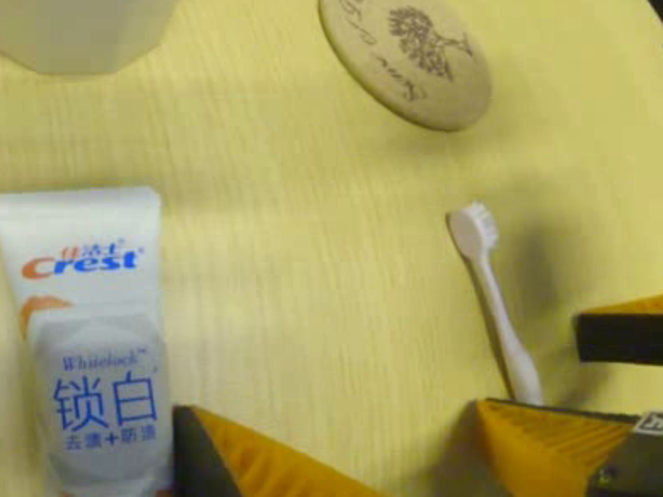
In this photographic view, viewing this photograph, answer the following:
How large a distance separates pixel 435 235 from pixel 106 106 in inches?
4.60

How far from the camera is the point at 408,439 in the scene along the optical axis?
16.5 cm

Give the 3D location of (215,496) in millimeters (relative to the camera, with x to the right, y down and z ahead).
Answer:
(-18, 60, 105)

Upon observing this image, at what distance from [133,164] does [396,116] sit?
3.85 inches

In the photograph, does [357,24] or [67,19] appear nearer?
[67,19]

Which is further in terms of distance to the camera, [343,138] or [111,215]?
[343,138]

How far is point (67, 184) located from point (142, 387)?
2.50 inches

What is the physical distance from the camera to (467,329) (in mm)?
185

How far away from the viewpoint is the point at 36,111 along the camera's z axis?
0.126 meters

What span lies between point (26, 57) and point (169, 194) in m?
0.061

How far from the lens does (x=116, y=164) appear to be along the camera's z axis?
13.5 centimetres

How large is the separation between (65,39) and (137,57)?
27mm

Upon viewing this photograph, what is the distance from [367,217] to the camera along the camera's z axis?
0.563ft

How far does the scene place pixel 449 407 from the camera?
17.6 centimetres

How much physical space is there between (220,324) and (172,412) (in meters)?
0.029

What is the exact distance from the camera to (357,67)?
181mm

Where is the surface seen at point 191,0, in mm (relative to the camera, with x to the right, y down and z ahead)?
(-39, -94, 161)

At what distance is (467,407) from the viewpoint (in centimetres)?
18.0

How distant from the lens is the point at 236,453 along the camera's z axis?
11.7 centimetres

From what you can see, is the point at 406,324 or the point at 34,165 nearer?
the point at 34,165

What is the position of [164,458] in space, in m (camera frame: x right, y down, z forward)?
(-0.033, 0.056, 0.115)
